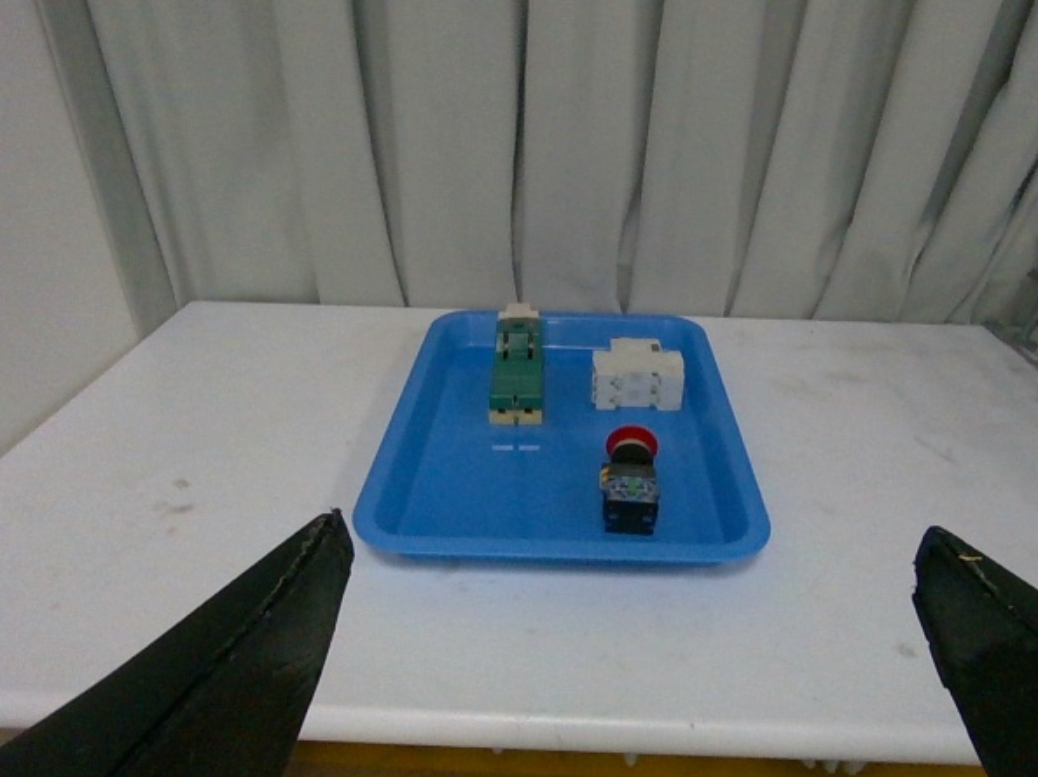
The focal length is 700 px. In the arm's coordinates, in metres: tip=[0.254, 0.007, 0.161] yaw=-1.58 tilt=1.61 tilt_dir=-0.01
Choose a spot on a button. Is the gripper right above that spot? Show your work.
Button: pixel (629, 481)
Going straight down, the gripper lands: below the image
Error right in the image ≈ 0.043 m
Error up in the image ≈ 0.300 m
Image right, in the arm's axes = (cos(yaw), sin(yaw)) = (cos(-1.58), sin(-1.58)) = (-0.009, -1.000)
Image up, in the arm's axes = (-sin(yaw), cos(yaw)) = (1.000, -0.009)
Move = error right * image right + error up * image up = 0.043 * (-0.009, -1.000) + 0.300 * (1.000, -0.009) = (0.300, -0.046) m
New position = tip + move = (0.254, 0.007) + (0.300, -0.046) = (0.554, -0.039) m
Length of the move = sqrt(0.300^2 + (-0.046)^2) = 0.304 m
Lined up (within 0.02 m)? 0.304 >= 0.02, so no
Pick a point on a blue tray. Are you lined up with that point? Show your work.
Blue tray: pixel (394, 514)
Going straight down, the gripper lands: below the image
Error right in the image ≈ -0.115 m
Error up in the image ≈ 0.289 m
Image right, in the arm's axes = (cos(yaw), sin(yaw)) = (cos(-1.58), sin(-1.58)) = (-0.009, -1.000)
Image up, in the arm's axes = (-sin(yaw), cos(yaw)) = (1.000, -0.009)
Move = error right * image right + error up * image up = -0.115 * (-0.009, -1.000) + 0.289 * (1.000, -0.009) = (0.290, 0.112) m
New position = tip + move = (0.254, 0.007) + (0.290, 0.112) = (0.544, 0.119) m
Length of the move = sqrt(0.290^2 + 0.112^2) = 0.311 m
Lined up (within 0.02 m)? 0.311 >= 0.02, so no
